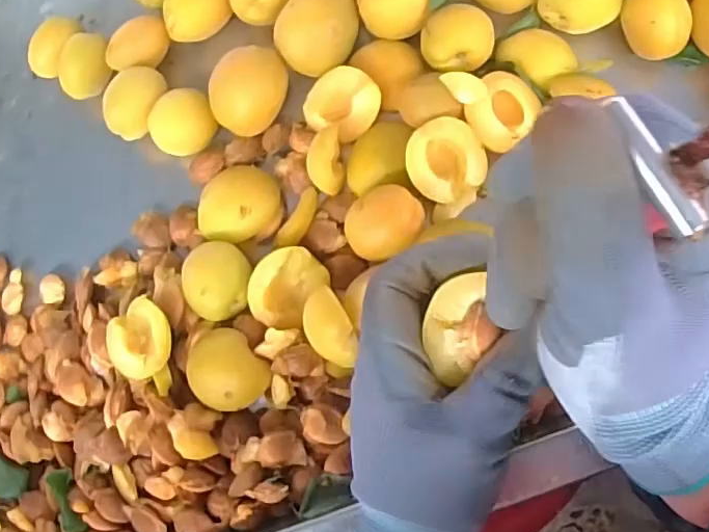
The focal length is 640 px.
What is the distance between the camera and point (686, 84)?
357mm

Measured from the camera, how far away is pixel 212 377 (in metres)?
0.334

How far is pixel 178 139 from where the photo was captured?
0.372 m

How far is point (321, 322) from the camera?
0.322 meters

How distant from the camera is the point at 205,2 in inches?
14.83

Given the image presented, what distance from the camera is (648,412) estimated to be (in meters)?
0.171

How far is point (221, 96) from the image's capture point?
1.187 feet
